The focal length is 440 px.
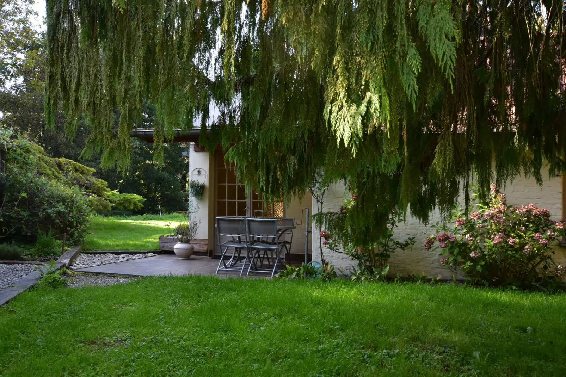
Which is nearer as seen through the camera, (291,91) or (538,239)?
(291,91)

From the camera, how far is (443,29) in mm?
1388

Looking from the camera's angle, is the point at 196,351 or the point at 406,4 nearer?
the point at 406,4

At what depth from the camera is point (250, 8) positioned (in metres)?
2.40

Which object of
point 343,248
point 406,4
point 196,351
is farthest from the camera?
point 343,248

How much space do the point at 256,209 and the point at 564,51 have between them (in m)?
6.90

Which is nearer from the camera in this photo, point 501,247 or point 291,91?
point 291,91

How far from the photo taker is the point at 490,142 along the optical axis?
106 inches

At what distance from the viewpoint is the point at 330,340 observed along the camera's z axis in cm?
355

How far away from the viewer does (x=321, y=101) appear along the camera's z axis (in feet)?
8.21

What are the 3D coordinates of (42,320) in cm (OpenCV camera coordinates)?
(-221, 121, 404)

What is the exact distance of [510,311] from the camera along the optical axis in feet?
14.1

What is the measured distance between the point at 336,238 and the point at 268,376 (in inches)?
125

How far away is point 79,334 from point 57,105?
2.08 meters

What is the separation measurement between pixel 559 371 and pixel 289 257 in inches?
207

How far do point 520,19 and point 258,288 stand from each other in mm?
3907

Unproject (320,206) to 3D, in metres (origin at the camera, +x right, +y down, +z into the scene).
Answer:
(0.59, 0.29, 7.00)

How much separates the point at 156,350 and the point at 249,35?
242 cm

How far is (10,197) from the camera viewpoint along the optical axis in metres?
8.73

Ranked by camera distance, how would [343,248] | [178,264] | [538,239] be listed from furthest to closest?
1. [178,264]
2. [343,248]
3. [538,239]

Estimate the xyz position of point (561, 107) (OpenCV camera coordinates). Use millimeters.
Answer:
(1793, -520, 2828)

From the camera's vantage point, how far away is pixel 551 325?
153 inches

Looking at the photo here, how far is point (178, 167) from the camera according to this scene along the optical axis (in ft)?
92.3
